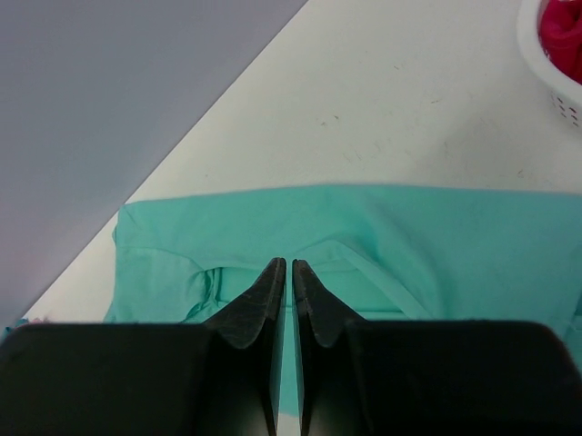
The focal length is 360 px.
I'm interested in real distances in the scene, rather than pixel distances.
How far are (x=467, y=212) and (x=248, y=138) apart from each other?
279mm

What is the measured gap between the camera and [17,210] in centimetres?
49.8

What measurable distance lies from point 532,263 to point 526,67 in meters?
0.17

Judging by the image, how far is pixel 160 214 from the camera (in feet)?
1.71

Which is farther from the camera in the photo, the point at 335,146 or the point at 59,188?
the point at 59,188

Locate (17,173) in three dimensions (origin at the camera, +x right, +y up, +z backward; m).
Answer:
(-0.350, 0.055, -0.456)

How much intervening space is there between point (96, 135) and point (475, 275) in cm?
47.0

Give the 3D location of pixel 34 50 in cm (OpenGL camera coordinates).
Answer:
(-26.1, 17.1, -36.2)

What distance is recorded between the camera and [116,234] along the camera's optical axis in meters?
0.57

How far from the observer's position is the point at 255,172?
1.458 feet

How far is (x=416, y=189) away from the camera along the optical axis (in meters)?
0.33

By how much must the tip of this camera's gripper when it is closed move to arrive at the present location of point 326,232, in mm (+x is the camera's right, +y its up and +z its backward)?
(42, 3, -221)

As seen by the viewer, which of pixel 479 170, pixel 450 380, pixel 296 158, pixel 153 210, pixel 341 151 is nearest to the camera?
pixel 450 380

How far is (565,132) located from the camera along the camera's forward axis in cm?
27.8

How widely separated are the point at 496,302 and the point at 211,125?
409 millimetres

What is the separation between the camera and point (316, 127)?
0.41 metres

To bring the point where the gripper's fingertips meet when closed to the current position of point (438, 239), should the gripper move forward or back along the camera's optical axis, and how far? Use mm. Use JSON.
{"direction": "forward", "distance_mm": 157}

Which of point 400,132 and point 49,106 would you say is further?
point 49,106

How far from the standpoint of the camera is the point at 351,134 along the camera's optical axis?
38.3cm

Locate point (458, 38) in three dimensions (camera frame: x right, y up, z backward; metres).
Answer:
(0.165, 0.173, -0.344)

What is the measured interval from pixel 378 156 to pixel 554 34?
16.6 cm

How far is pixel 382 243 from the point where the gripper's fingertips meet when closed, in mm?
205

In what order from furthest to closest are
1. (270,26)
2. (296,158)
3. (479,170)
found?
(270,26) > (296,158) > (479,170)

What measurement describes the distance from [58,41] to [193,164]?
0.678 ft

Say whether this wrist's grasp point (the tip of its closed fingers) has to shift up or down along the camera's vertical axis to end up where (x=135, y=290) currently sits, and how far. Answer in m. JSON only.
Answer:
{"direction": "down", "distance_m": 0.087}

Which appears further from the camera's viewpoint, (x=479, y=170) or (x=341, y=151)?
(x=341, y=151)

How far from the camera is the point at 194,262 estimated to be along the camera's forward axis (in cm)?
46.2
